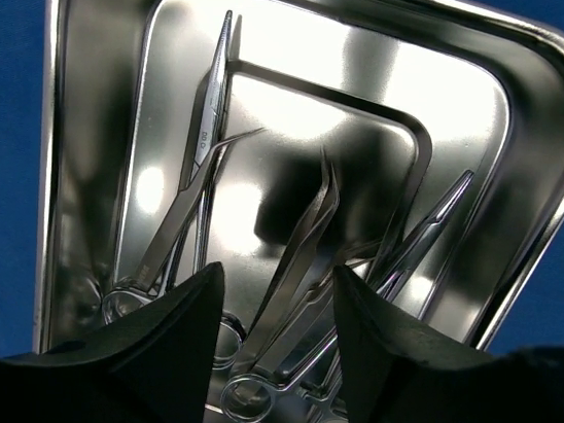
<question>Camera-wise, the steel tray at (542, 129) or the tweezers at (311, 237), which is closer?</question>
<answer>The steel tray.</answer>
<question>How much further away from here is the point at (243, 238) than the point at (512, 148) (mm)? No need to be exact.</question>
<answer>34 millimeters.</answer>
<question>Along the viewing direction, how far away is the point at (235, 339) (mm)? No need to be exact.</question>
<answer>195 millimeters.</answer>
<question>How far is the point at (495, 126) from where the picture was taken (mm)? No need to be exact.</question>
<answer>145 millimeters.</answer>
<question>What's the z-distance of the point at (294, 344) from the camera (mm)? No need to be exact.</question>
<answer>189 millimeters.</answer>
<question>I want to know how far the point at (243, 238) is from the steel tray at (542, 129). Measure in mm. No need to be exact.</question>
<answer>119 millimeters.</answer>
